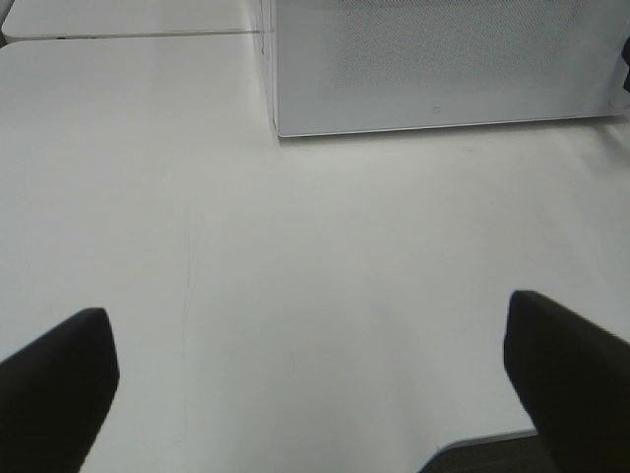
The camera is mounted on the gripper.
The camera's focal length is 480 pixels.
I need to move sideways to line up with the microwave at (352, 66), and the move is 4.3 cm to the right.
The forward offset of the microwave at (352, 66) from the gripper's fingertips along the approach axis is 37.5 cm.
